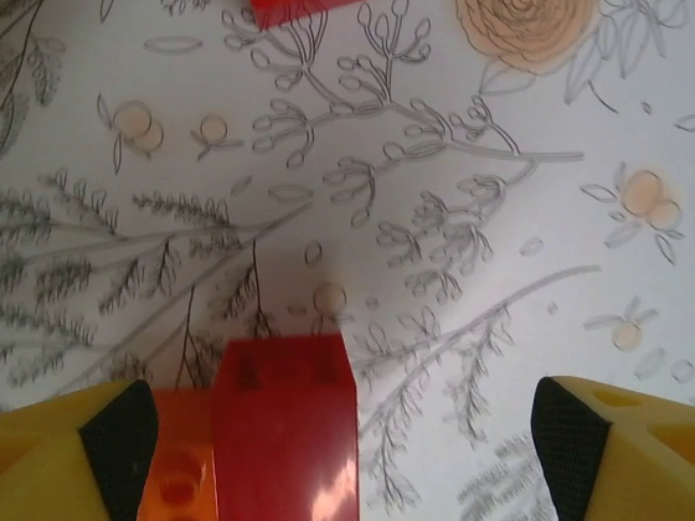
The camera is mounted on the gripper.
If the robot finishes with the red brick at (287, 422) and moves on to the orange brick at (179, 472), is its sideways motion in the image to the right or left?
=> left
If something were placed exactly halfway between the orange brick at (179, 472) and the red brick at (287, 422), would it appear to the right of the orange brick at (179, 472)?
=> yes
